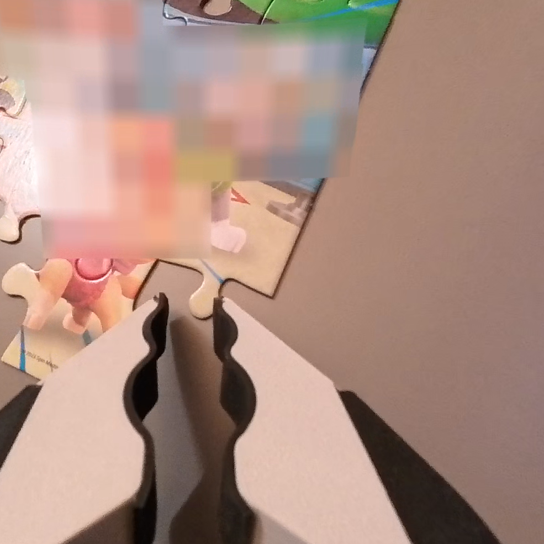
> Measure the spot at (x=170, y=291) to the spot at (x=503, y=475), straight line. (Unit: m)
0.118 metres.
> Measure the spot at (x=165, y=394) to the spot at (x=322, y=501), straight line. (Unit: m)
0.090 metres.
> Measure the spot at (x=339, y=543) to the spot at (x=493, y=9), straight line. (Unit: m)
0.191 metres.
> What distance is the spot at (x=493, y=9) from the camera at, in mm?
189 millimetres.
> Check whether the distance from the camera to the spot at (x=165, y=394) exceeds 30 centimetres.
No.
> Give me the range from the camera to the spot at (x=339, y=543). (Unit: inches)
2.4 inches.
